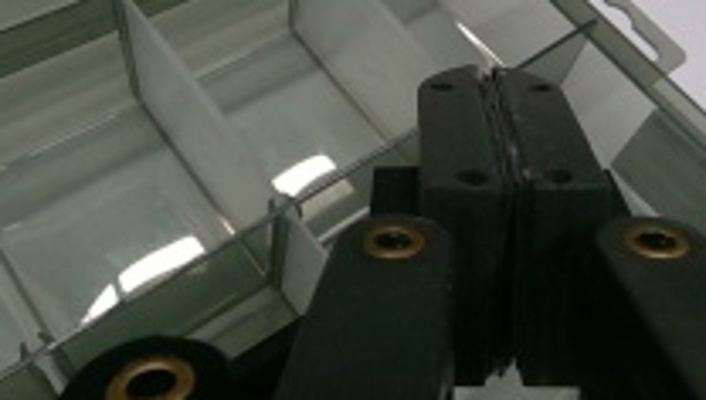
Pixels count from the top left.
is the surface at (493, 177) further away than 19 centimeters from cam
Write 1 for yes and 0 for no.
0
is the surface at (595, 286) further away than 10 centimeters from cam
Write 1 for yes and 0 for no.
0
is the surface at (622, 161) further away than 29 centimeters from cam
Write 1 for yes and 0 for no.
0
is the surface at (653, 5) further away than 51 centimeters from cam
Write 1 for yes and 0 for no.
0
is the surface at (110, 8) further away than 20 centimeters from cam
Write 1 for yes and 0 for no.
0
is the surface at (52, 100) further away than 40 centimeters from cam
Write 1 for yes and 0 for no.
0
